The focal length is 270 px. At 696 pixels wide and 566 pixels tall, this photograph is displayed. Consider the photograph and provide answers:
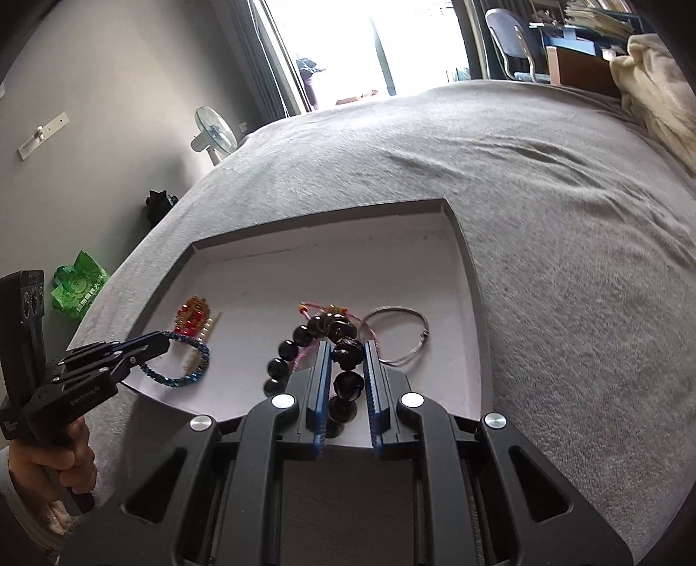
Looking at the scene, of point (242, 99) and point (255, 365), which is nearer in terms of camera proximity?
point (255, 365)

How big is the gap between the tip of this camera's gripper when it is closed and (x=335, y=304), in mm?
83

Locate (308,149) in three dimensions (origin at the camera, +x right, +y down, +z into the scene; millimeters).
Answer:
(-79, -295, 522)

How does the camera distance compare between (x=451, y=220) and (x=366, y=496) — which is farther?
(x=451, y=220)

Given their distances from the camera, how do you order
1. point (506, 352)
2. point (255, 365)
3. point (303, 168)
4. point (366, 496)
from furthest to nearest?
point (303, 168) → point (255, 365) → point (506, 352) → point (366, 496)

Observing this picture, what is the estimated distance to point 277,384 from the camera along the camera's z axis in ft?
0.530

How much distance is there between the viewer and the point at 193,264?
29.5cm

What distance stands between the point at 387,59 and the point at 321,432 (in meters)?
2.767

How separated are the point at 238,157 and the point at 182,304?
0.604 meters

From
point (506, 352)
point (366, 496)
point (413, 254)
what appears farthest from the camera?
point (413, 254)

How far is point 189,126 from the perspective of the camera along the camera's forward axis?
56.53 inches

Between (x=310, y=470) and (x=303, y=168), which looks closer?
(x=310, y=470)

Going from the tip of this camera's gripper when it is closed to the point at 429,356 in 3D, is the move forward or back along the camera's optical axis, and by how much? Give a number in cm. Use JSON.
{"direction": "forward", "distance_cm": 2.9}

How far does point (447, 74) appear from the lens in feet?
5.624

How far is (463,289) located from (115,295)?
0.526 m

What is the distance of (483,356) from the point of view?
0.388ft

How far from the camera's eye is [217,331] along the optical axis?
8.83 inches

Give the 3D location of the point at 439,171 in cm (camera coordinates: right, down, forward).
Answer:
(12.2, -14.8, 30.9)

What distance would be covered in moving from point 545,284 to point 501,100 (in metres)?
0.675

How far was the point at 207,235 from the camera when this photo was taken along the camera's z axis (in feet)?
1.233

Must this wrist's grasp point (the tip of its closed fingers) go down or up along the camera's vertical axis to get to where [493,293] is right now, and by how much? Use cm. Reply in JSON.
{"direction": "up", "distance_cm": 3.1}

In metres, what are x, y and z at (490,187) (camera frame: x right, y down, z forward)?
(0.163, -0.110, 0.254)

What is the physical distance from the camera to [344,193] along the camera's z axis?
336mm

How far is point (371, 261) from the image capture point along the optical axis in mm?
230

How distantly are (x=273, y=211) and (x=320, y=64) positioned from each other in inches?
112.19

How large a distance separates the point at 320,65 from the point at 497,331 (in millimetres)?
3100

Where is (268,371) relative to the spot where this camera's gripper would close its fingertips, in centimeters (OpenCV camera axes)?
(-5.3, 2.2, 4.1)
